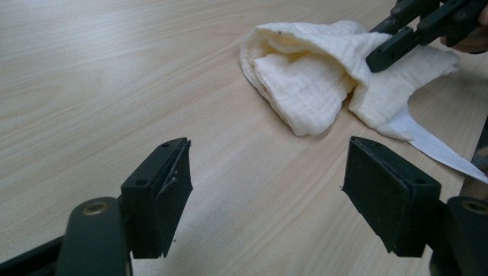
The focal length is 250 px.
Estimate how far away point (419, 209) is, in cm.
6.6
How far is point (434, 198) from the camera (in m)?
0.066
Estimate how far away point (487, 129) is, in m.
0.291
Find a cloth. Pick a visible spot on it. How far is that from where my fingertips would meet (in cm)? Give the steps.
Where the fingertips would meet: at (265, 154), depth ≈ 11.4 cm
Cloth: at (305, 67), depth ≈ 20.8 cm
Ahead = object depth - fingertip depth = 20.8 - 11.4 = 9.4 cm
Right of the fingertips ≈ 4.2 cm
Down from the fingertips ≈ -6.7 cm
Total distance = √(ahead² + right² + down²) = √(9.4² + 4.2² + (-6.7)²) = 12.3 cm
